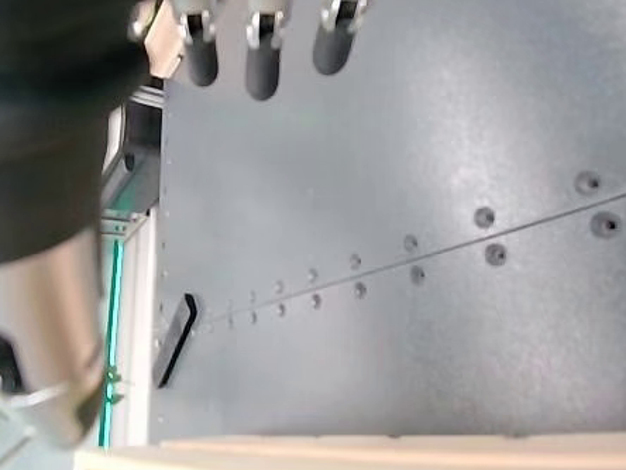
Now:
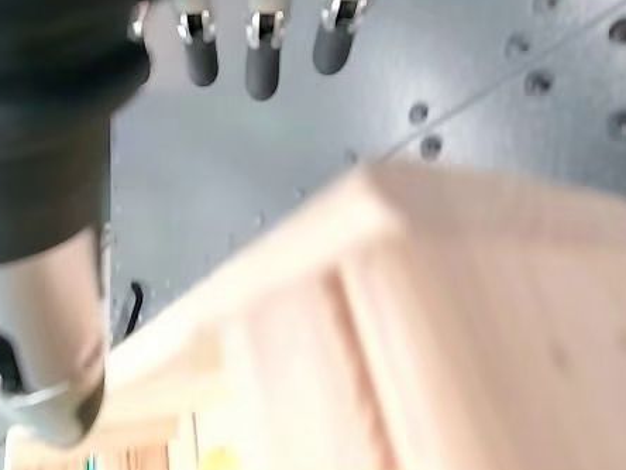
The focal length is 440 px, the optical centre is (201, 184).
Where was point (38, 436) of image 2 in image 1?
on the gripper
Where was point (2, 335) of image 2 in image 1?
on the gripper
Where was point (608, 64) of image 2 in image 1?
out of view
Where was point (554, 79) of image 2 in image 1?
out of view
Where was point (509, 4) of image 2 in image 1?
out of view
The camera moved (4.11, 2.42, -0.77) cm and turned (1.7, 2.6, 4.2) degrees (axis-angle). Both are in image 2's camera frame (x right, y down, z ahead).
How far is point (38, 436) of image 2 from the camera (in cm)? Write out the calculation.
In image 1: it moves with the camera, so can't triangulate
Depth by eye ≈ 9.0 cm
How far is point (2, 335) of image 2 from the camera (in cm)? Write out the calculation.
In image 1: it moves with the camera, so can't triangulate
Depth by eye ≈ 7.2 cm
